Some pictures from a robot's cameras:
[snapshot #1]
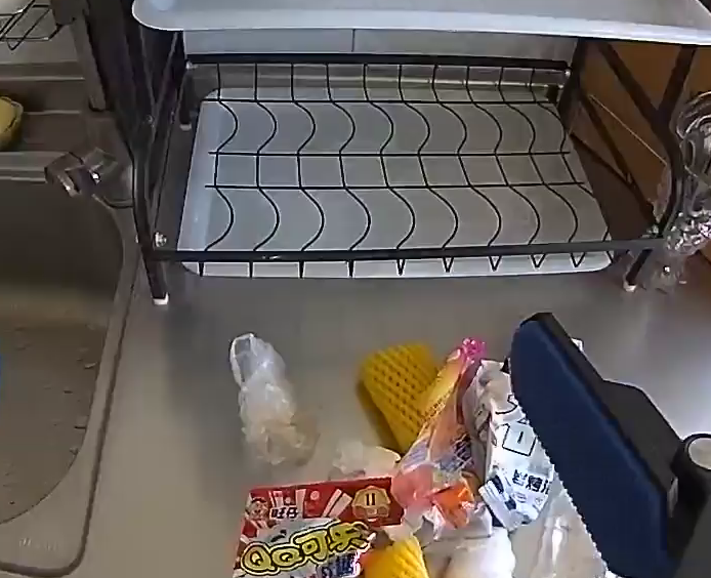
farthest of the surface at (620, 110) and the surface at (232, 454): the surface at (620, 110)
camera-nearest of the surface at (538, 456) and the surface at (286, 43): the surface at (538, 456)
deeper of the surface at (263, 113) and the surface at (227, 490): the surface at (263, 113)
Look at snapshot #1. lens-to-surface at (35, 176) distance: 22.4 inches
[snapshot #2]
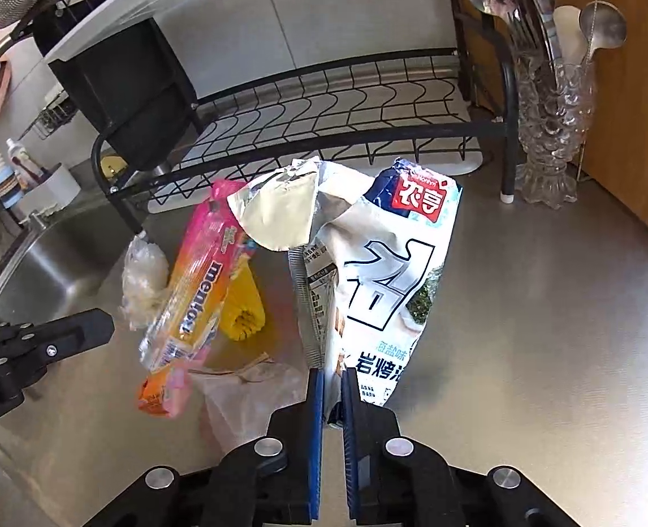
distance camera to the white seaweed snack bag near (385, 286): 5.0 inches
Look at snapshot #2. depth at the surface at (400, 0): 13.6 inches
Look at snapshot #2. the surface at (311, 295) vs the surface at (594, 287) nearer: the surface at (311, 295)
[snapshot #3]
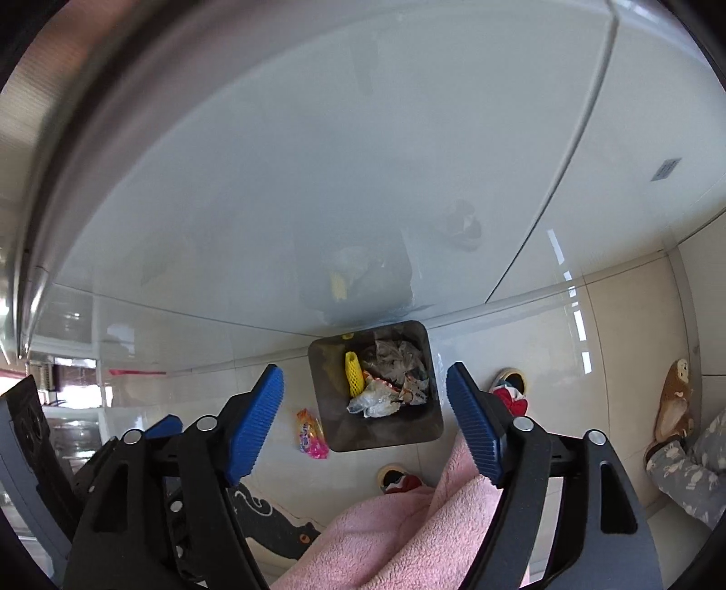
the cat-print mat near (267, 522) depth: 29.1 inches
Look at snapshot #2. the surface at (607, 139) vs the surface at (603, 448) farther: the surface at (607, 139)
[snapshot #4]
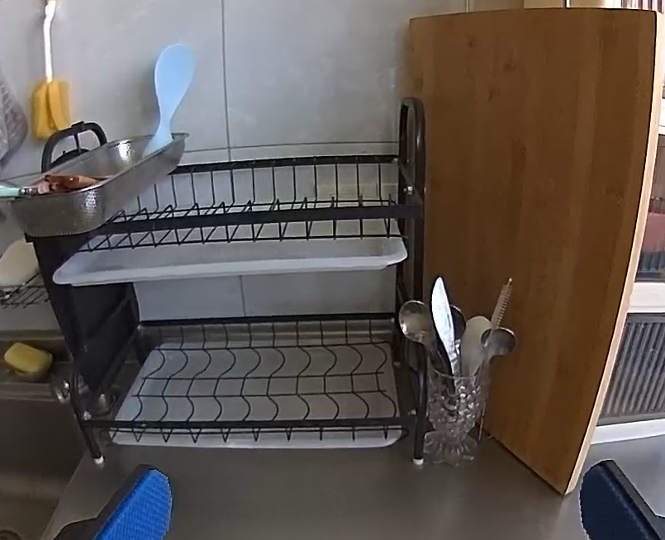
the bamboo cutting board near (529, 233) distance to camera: 18.9 inches
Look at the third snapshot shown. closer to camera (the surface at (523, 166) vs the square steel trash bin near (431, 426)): the surface at (523, 166)
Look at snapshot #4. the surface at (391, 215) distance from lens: 17.2 inches
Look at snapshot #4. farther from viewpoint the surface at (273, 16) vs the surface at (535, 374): the surface at (273, 16)
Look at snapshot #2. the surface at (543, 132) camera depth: 8.2 inches
